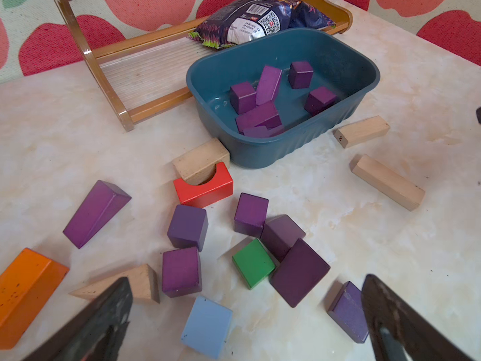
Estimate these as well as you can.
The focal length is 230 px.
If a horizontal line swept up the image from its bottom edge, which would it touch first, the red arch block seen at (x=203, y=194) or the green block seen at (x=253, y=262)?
The green block.
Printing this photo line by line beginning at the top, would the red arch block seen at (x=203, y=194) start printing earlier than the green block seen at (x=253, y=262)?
Yes.
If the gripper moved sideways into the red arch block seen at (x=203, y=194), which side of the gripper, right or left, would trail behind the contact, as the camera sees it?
Right.
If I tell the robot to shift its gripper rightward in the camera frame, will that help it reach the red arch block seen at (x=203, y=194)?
No.
